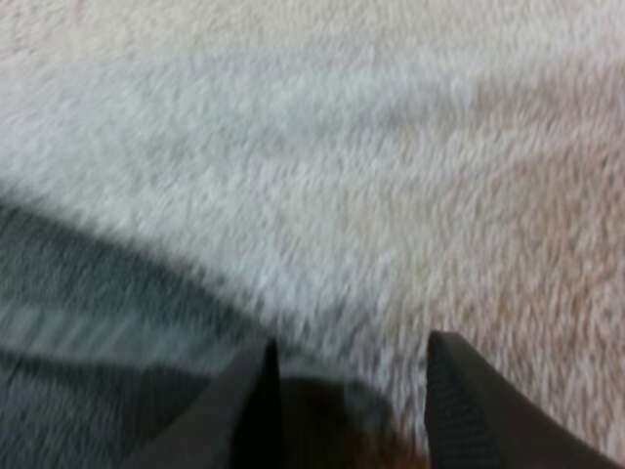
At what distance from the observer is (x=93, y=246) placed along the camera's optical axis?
0.542 feet

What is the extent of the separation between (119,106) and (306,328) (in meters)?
0.087

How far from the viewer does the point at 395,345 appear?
143mm

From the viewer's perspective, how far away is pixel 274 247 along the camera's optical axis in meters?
0.155

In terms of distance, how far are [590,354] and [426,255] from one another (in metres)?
0.043

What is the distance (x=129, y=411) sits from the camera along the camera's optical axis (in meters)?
0.150

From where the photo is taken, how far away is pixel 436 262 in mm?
146

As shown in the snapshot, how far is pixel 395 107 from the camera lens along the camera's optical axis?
0.517 ft

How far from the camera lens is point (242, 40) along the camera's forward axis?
0.567 feet

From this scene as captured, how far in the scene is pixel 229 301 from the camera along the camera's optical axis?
0.504 feet

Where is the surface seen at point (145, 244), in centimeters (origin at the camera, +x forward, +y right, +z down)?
(16.2, -4.7, 0.0)

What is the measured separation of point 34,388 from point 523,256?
0.129m

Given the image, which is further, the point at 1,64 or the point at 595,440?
the point at 1,64

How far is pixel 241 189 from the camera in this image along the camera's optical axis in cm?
16.1

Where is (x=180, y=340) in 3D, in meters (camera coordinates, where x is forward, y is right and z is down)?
(0.153, -0.036, 0.025)

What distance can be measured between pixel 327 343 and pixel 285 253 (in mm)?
26

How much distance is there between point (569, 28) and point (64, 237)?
0.146 m

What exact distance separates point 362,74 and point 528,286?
0.071m

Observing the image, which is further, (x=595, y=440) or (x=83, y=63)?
(x=83, y=63)

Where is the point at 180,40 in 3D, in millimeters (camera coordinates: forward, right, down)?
(177, -41, -60)
